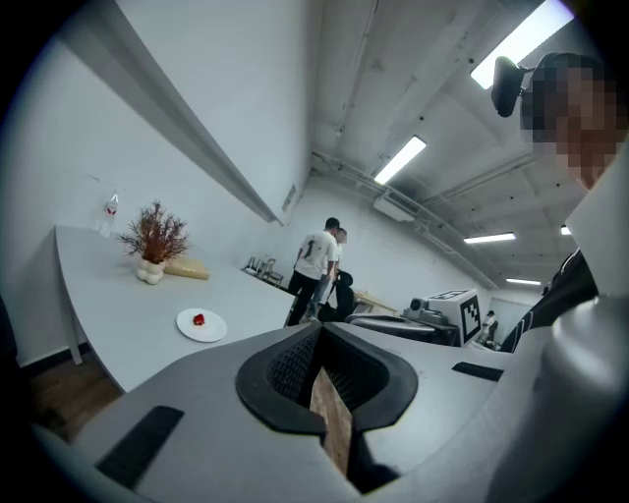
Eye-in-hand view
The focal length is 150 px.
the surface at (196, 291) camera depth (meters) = 0.5
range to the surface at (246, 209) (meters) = 1.8
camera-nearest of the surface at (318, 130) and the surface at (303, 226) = surface at (318, 130)
